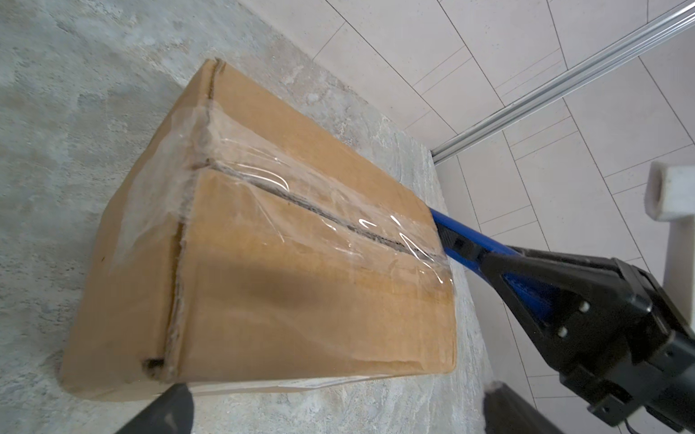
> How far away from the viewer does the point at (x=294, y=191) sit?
5.2 inches
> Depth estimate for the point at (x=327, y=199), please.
5.9 inches
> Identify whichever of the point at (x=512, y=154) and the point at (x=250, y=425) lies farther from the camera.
The point at (x=512, y=154)
